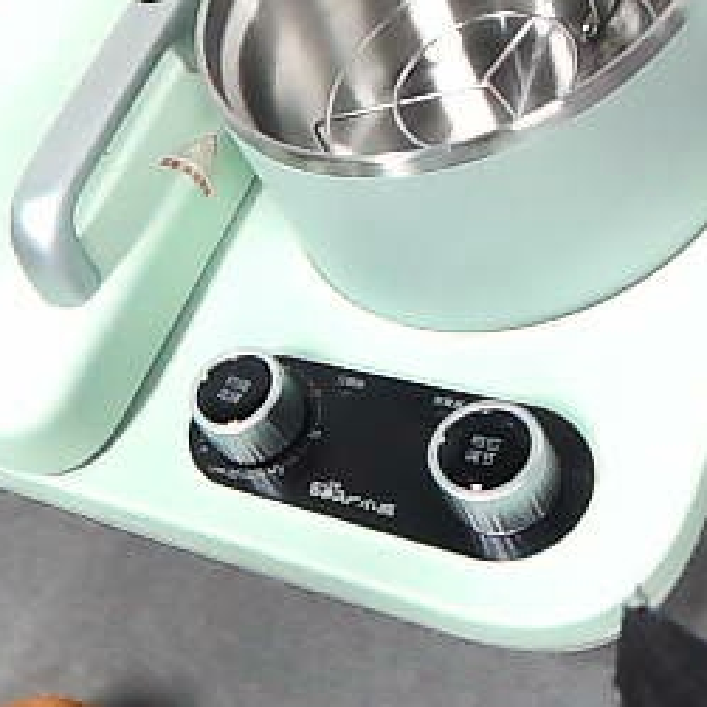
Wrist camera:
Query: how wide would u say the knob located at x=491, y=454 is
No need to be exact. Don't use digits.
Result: three centimetres
